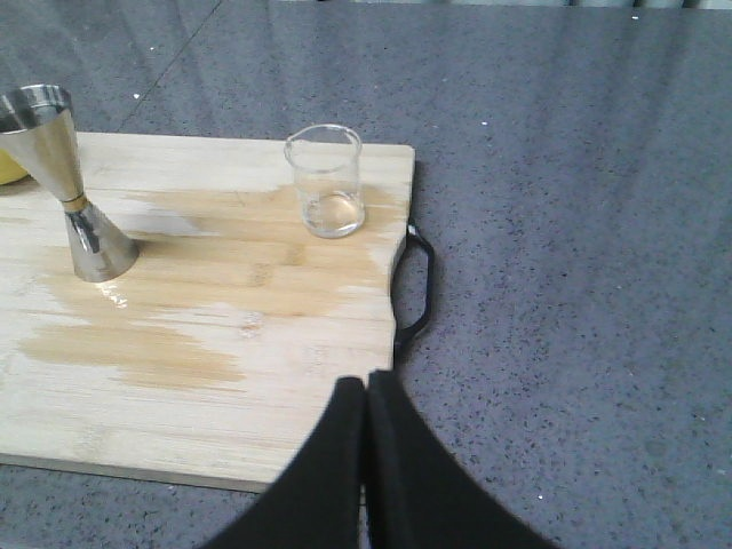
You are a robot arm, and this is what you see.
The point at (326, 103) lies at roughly 20.9 inches from the camera.
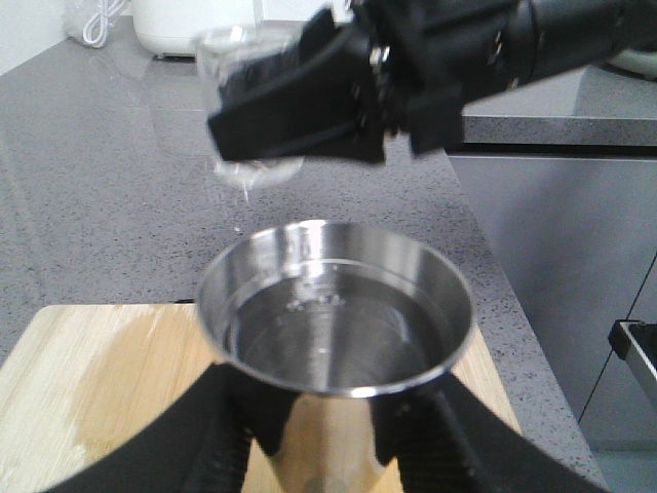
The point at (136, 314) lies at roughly 12.7 inches from the camera.
